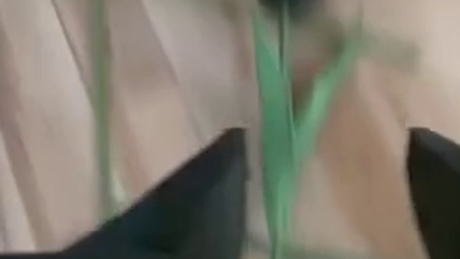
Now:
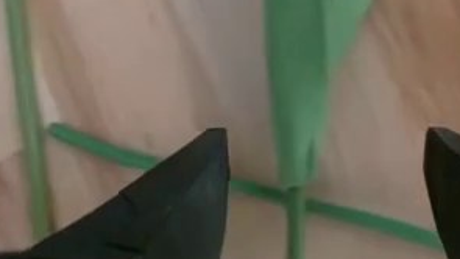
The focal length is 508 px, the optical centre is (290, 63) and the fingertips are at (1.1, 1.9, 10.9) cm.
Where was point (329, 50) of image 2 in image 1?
[295, 153]
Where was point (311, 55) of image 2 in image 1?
[285, 151]
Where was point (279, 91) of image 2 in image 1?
[267, 176]
